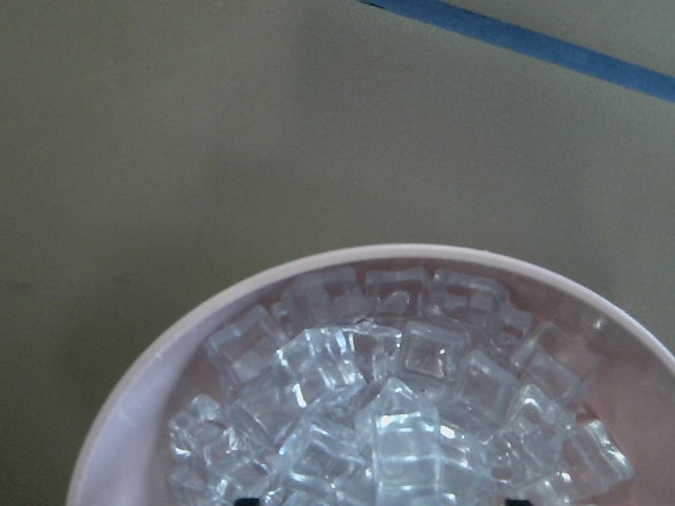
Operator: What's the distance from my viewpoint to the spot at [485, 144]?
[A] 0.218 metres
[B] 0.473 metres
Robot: A
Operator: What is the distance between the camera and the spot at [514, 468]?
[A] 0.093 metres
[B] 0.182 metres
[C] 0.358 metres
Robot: B
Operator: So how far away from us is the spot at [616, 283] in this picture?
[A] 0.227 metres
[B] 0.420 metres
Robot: A
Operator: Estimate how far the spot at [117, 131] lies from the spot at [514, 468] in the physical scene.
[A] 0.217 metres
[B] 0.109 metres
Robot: A
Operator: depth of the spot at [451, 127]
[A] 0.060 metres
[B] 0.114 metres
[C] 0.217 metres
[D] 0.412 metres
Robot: C
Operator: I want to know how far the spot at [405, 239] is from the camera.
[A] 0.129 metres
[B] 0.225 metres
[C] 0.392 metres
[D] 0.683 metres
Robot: B
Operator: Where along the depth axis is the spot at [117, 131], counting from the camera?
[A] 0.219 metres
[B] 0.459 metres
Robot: A
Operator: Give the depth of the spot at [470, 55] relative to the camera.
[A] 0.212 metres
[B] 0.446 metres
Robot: A
